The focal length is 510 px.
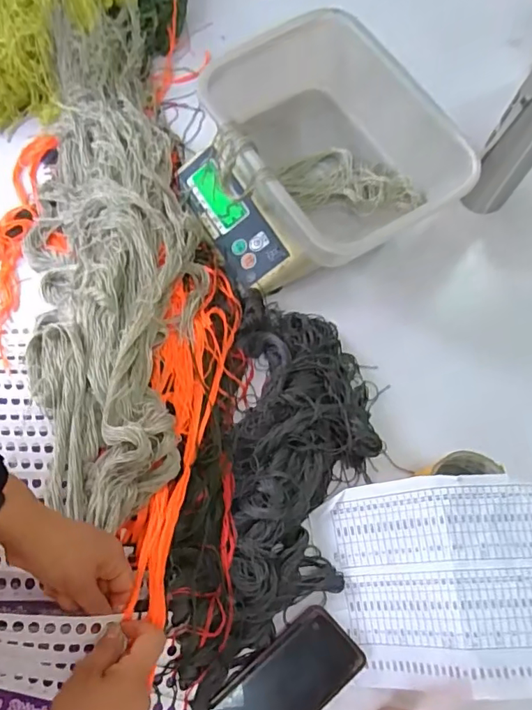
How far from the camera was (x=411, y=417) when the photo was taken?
67.6cm

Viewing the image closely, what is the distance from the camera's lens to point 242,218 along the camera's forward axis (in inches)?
26.82

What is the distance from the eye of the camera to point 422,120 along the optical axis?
2.187 ft

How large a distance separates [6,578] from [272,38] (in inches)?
25.39

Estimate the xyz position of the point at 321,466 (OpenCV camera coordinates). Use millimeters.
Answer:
(58, 135, 576)

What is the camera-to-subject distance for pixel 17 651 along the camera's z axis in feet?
1.22

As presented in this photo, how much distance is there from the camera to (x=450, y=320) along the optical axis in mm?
741

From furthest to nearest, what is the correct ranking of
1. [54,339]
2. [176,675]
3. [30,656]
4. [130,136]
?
[130,136], [54,339], [176,675], [30,656]

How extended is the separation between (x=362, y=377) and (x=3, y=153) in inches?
22.36

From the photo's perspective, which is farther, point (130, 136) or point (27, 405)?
point (130, 136)

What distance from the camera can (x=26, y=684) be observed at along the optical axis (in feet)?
1.22

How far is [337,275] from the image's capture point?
0.70 m

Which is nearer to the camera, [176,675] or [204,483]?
[176,675]

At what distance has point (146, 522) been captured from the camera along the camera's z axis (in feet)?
1.64

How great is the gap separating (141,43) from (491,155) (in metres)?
0.48

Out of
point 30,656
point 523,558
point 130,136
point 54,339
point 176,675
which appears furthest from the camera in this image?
point 130,136

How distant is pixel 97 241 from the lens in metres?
0.64

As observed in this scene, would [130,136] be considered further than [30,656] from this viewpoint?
Yes

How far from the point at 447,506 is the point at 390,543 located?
6.8 cm

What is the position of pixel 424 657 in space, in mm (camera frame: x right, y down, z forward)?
(155, 304, 480)

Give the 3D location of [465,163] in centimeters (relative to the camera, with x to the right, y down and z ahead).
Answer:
(19.3, -17.6, 62.3)

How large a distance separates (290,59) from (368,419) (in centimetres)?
41.5

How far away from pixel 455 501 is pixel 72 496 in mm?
388
